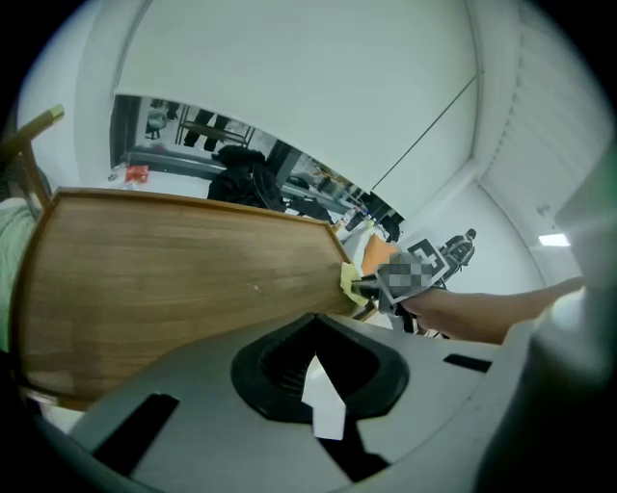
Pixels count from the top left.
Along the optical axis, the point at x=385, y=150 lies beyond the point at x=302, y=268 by 61.2 cm.
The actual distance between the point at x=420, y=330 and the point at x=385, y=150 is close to 116.4 cm.
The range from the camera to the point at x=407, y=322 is 20.3 cm.
